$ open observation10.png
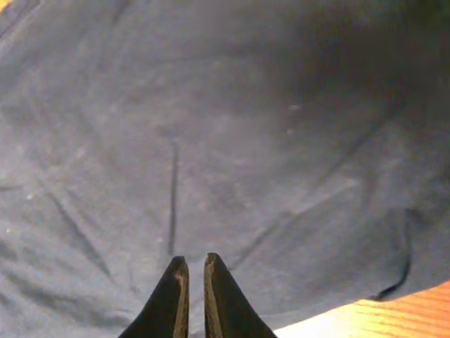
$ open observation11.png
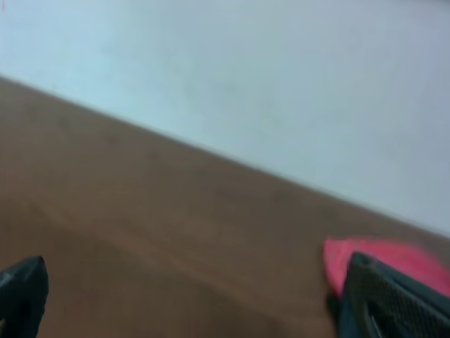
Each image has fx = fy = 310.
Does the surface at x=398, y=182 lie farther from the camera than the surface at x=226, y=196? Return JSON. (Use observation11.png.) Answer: {"result": true}
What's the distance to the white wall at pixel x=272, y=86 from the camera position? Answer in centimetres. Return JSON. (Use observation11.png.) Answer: {"result_cm": 54.9}
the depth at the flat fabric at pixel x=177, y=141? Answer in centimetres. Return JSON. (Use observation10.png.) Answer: {"result_cm": 20.2}
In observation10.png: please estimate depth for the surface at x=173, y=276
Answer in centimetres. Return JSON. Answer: {"result_cm": 7.6}
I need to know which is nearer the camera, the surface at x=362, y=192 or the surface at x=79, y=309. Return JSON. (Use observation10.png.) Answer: {"result": "surface at x=362, y=192"}
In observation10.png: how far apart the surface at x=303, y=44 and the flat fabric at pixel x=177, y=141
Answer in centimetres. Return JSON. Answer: {"result_cm": 9.7}
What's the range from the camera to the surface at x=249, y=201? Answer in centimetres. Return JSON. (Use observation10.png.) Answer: {"result_cm": 19.9}
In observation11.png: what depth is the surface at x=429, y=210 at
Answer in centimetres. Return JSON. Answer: {"result_cm": 57.8}
